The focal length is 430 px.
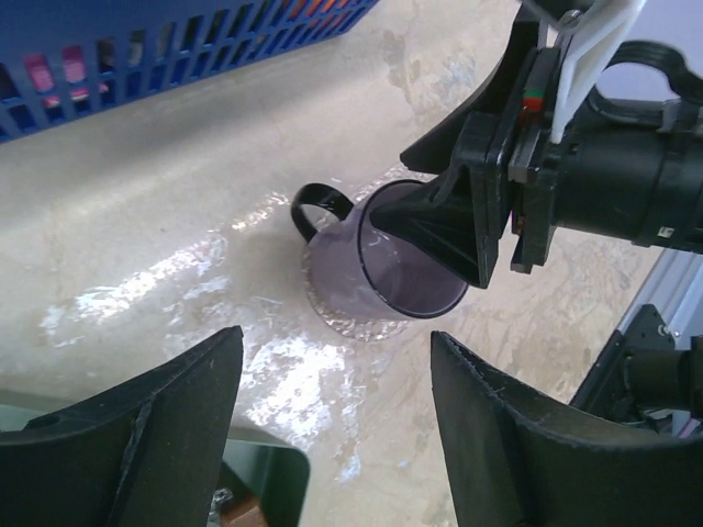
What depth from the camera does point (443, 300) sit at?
28.5 cm

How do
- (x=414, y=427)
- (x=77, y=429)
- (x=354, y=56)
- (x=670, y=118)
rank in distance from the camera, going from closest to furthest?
(x=77, y=429)
(x=670, y=118)
(x=414, y=427)
(x=354, y=56)

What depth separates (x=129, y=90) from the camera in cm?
26.7

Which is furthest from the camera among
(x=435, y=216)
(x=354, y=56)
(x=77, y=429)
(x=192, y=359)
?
(x=354, y=56)

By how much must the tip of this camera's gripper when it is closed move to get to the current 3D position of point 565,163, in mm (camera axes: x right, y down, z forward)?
(89, -65, 18)

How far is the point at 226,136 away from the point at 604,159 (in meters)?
0.25

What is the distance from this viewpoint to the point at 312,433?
31.1 cm

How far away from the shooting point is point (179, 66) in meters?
0.27

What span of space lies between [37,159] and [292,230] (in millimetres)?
165

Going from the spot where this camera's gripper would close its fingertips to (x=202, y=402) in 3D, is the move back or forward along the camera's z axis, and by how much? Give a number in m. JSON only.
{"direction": "back", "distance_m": 0.043}

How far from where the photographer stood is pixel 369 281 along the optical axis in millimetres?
253

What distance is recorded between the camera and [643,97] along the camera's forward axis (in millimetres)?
570

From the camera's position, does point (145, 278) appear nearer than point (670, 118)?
No

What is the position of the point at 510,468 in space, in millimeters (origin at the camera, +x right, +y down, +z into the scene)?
(26, 34, 72)

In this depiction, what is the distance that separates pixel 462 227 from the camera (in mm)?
212

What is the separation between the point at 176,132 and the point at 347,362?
0.21 meters

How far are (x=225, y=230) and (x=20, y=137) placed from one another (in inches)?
5.11

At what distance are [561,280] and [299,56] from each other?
354mm

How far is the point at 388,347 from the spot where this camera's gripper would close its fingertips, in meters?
0.21

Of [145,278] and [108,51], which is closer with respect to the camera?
[108,51]

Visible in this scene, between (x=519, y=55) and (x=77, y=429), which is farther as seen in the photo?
(x=519, y=55)

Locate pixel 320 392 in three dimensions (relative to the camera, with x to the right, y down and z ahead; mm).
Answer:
(-29, 93, 319)

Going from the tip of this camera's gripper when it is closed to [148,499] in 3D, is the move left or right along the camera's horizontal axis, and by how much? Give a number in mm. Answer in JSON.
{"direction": "left", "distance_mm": 31}

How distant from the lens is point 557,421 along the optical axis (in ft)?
0.23

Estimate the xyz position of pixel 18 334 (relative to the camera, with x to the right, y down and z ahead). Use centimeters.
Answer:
(-19.2, 3.8, 23.9)

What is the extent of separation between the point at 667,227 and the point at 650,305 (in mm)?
452

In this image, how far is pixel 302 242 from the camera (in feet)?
1.09
